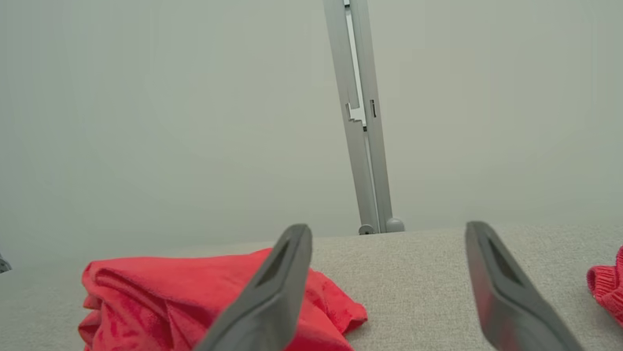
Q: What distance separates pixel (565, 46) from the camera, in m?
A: approximately 0.645 m
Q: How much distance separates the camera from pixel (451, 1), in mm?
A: approximately 676 mm
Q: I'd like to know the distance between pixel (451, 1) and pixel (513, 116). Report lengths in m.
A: approximately 0.239 m
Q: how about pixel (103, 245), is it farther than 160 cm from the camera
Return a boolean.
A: false
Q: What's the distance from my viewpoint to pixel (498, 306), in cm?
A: approximately 7.4 cm
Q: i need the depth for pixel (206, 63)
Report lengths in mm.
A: approximately 816 mm
